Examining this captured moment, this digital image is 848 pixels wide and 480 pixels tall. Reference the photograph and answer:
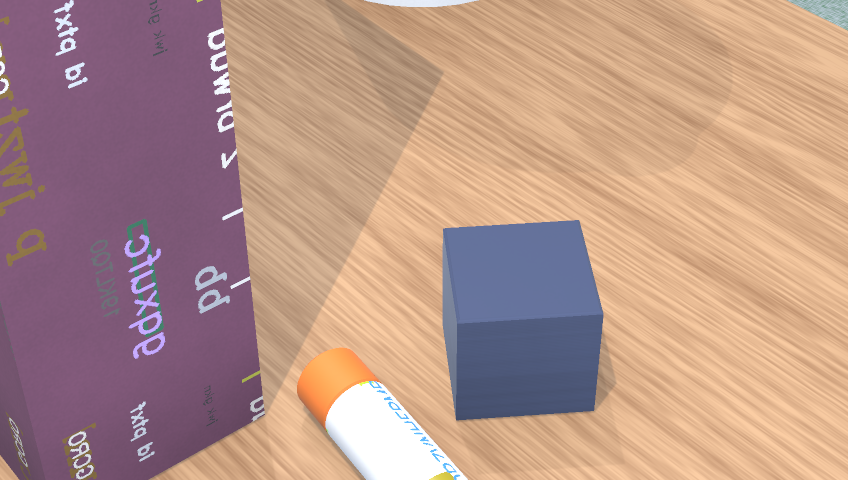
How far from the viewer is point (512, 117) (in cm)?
45.9

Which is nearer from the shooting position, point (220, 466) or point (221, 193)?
point (221, 193)

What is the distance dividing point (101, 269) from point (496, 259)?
9.7 centimetres

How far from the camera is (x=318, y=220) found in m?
0.423

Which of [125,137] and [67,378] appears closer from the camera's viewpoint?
[125,137]

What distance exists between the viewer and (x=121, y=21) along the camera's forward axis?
10.98 inches

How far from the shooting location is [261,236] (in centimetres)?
41.8

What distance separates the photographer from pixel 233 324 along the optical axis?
34.2 centimetres

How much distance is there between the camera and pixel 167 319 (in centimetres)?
32.8

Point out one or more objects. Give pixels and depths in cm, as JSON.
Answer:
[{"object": "block", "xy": [520, 319], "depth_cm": 34.5}]

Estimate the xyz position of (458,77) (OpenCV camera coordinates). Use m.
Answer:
(0.011, -0.051, 0.476)

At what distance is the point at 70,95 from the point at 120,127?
0.047 feet

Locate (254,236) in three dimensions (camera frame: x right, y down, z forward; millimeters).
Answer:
(-46, -1, 418)

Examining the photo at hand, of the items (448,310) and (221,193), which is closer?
(221,193)

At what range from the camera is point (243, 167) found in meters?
0.441

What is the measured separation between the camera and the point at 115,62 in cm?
28.3

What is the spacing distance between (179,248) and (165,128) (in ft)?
0.101

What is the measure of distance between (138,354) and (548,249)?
0.327 feet
